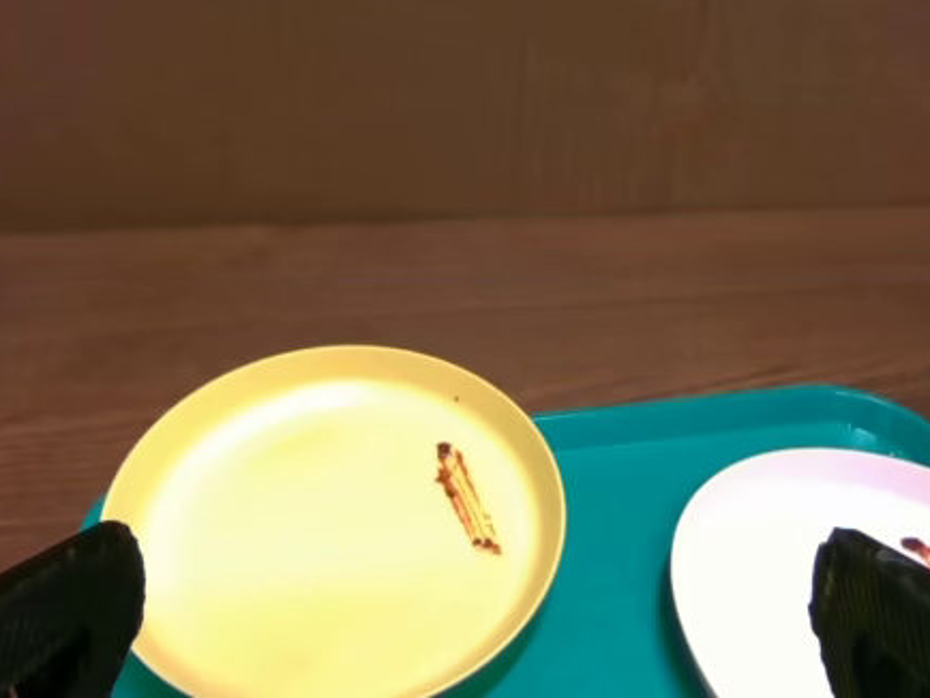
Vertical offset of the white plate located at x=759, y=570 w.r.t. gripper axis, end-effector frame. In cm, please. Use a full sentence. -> In the wrist view, the vertical jog that puts the tool tip in line with the white plate located at x=759, y=570 is 15.4 centimetres down.
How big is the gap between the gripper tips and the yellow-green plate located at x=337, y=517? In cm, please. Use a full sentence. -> From the end effector fingertips to the yellow-green plate located at x=337, y=517 it is 22.1 centimetres.
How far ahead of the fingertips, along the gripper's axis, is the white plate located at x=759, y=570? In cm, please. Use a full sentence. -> Projected onto the approach axis, the distance from the fingertips to the white plate located at x=759, y=570 comes to 14.5 centimetres.
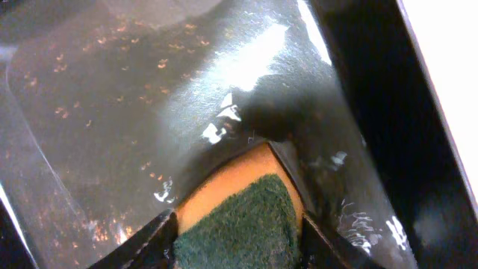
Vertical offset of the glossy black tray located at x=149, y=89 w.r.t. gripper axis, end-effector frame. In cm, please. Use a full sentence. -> In the wrist view, the vertical jog that puts the tool tip in line with the glossy black tray located at x=149, y=89 is 4.4 centimetres up.
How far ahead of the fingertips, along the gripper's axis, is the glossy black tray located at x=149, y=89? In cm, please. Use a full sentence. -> Projected onto the approach axis, the distance from the fingertips to the glossy black tray located at x=149, y=89 comes to 3.5 centimetres.
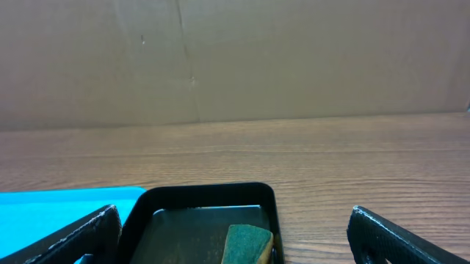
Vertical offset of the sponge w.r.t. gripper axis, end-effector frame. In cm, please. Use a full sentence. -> In the wrist view, the vertical jog that puts the tool tip in line with the sponge is 14.9 centimetres down.
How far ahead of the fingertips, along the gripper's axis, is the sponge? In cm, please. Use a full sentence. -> Projected onto the approach axis, the distance from the fingertips to the sponge comes to 11.0 centimetres.
